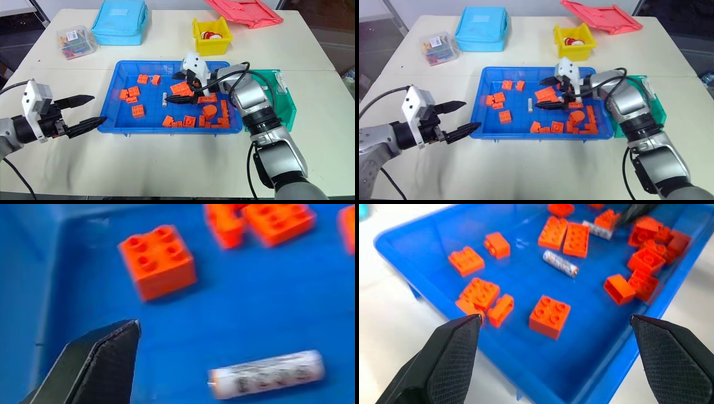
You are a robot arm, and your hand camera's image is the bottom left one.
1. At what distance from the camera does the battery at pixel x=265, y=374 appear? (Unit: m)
Around 0.164 metres.
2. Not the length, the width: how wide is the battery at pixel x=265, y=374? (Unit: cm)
My estimate is 1.4 centimetres.
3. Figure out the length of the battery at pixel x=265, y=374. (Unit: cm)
I'd say 5.2 centimetres.
